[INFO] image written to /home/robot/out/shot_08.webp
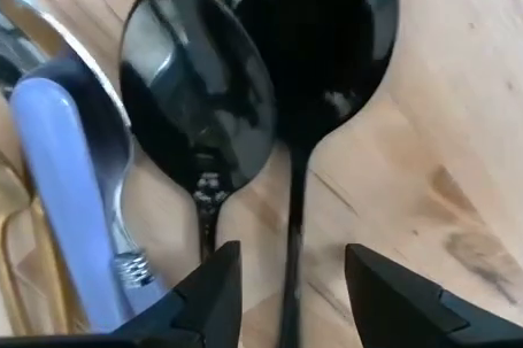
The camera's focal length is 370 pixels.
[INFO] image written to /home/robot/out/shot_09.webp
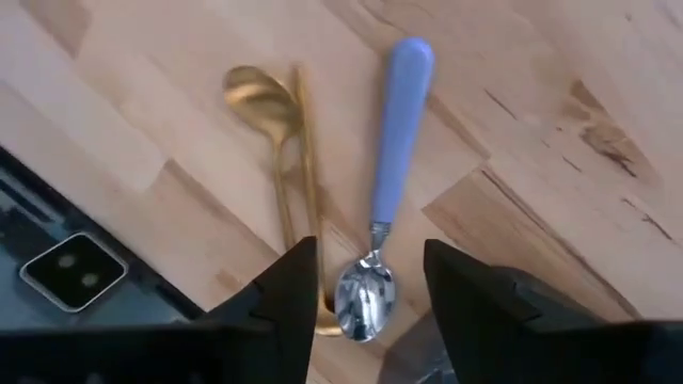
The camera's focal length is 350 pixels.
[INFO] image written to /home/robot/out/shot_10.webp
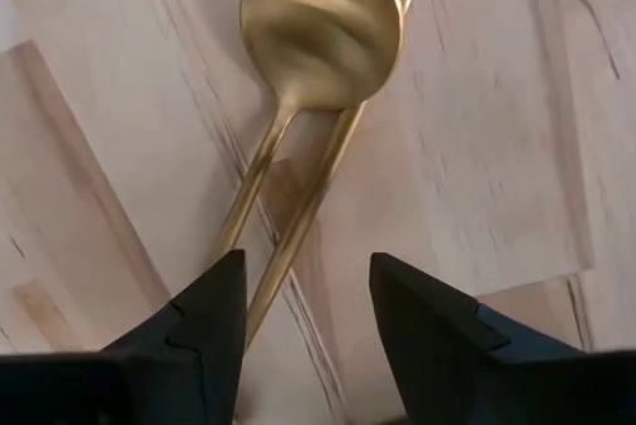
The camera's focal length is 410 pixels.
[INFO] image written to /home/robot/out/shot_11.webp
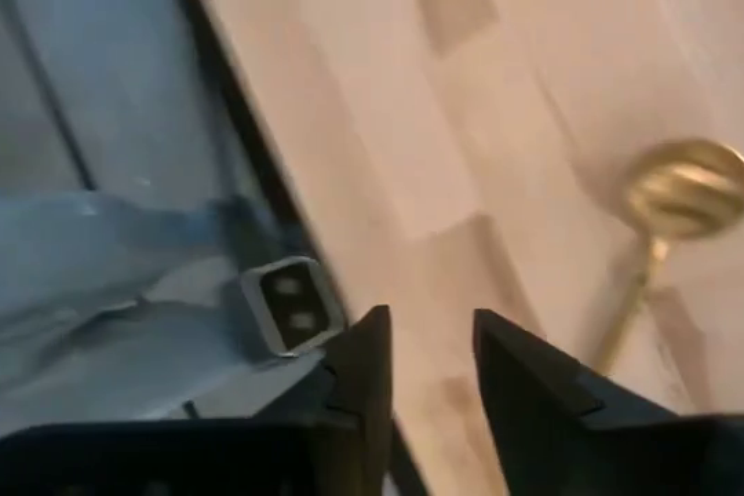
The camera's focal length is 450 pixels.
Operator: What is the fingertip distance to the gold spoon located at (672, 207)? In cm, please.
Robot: About 11 cm from the gold spoon located at (672, 207).
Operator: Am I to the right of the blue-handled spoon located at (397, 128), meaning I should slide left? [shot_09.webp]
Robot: No.
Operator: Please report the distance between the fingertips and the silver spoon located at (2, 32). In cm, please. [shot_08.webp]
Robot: It measures 10 cm.
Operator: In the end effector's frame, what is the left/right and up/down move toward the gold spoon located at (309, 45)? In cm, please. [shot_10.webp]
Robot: You'd go 0 cm left and 6 cm up.
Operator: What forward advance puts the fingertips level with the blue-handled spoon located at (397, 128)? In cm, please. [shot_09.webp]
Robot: 6 cm or so.
